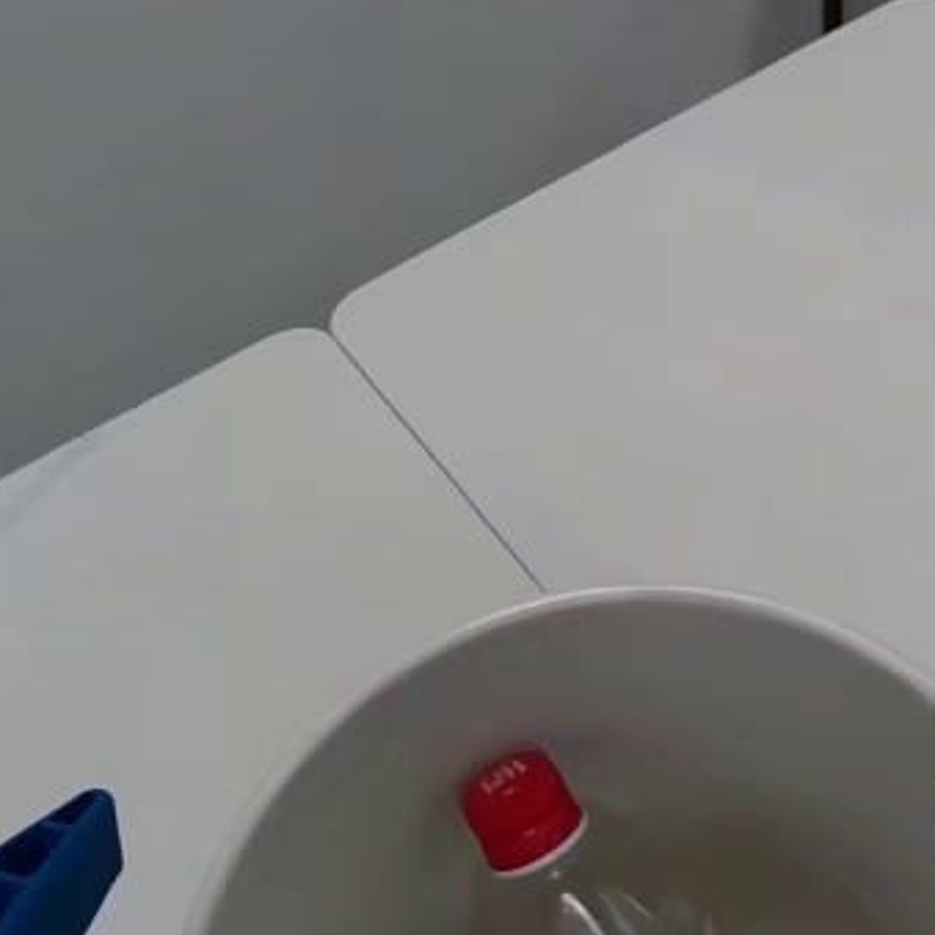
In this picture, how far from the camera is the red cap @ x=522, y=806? 31.5 centimetres
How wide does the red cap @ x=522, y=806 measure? 3.0 centimetres
